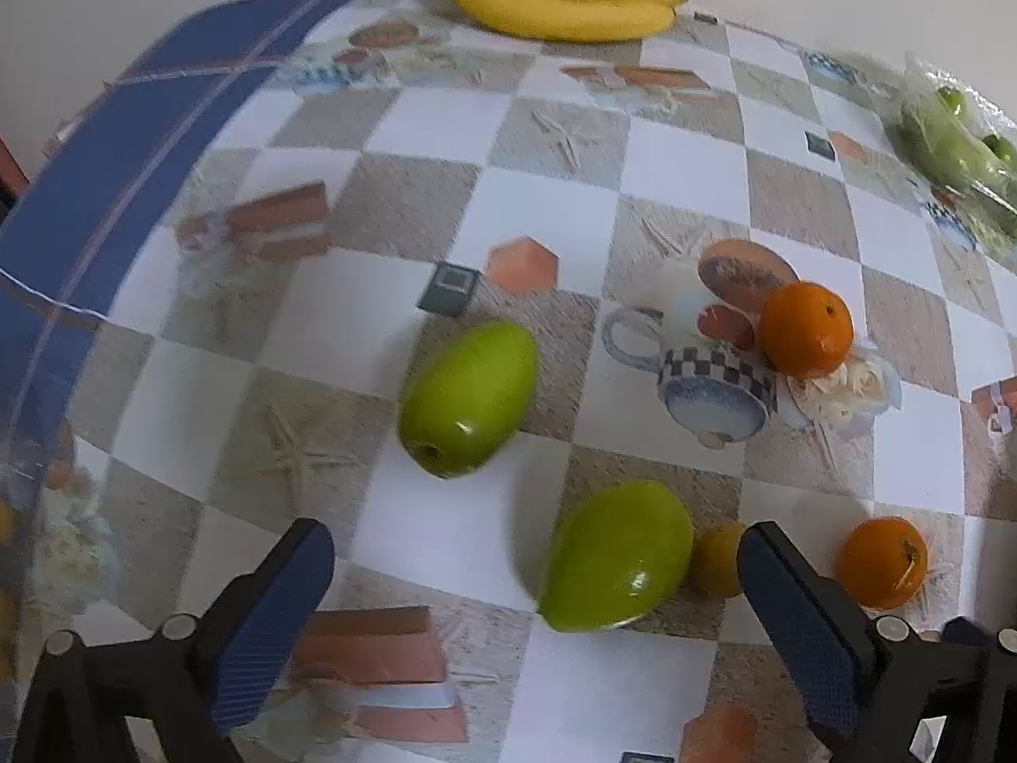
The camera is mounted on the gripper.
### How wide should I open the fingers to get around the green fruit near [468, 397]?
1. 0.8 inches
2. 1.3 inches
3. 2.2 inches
2

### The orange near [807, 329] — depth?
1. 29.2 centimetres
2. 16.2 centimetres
2

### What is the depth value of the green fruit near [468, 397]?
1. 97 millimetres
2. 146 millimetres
2

